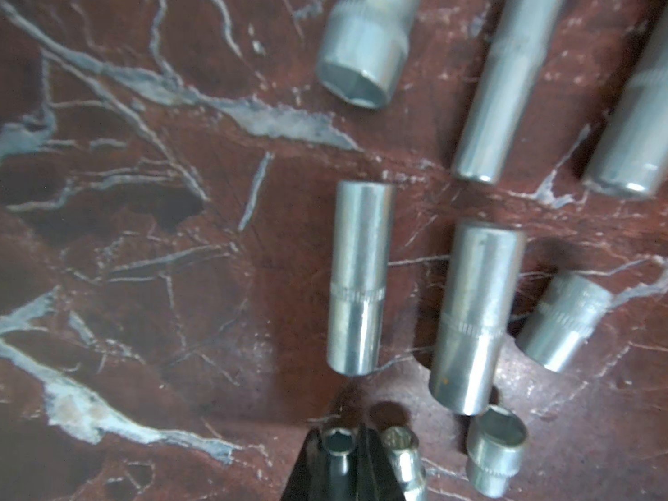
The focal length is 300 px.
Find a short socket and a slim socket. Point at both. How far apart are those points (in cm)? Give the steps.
Short socket: at (574, 305), depth ~ 7.9 cm
Slim socket: at (487, 245), depth ~ 7.2 cm
Offset across the image ~ 3.0 cm
Depth offset = 7.9 - 7.2 = 0.7 cm
Straight-line distance = sqrt(offset across the image**2 + depth offset**2) = sqrt(3.0**2 + 0.7**2) = 3.1 cm
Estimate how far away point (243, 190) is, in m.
0.084
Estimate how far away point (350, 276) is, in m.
0.076
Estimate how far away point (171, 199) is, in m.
0.085
